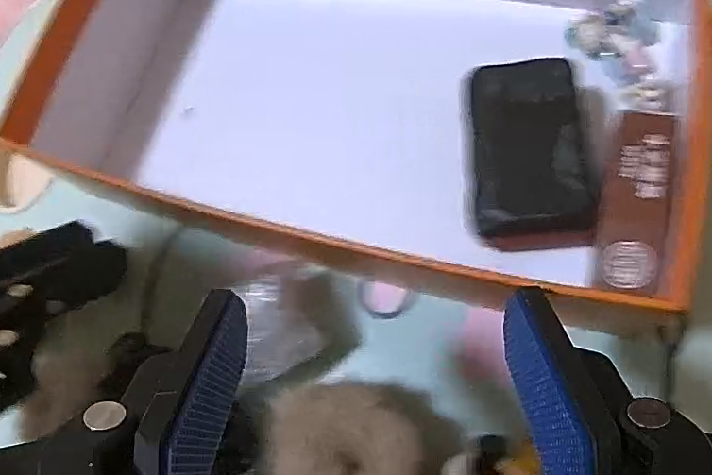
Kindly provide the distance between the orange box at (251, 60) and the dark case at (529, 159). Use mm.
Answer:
about 145 millimetres
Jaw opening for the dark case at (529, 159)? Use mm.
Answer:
about 38 millimetres
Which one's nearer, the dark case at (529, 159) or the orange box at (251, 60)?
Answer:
the dark case
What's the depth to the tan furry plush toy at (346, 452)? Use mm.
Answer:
about 165 millimetres
